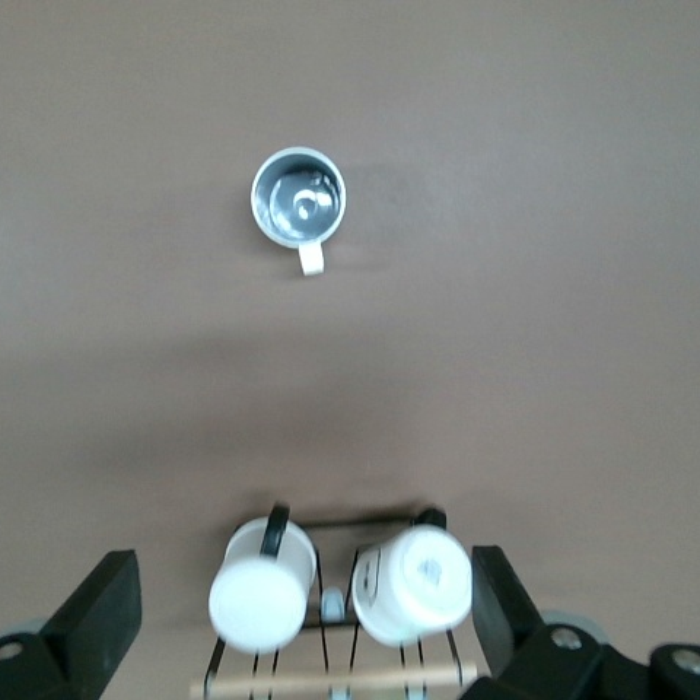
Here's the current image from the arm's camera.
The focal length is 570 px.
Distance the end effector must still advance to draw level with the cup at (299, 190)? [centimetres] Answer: 40.9 cm
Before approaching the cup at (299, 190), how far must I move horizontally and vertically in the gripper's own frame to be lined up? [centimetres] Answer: 2.8 cm left and 17.2 cm up
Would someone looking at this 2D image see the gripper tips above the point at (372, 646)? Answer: yes
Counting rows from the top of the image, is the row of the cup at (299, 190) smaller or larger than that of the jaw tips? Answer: smaller
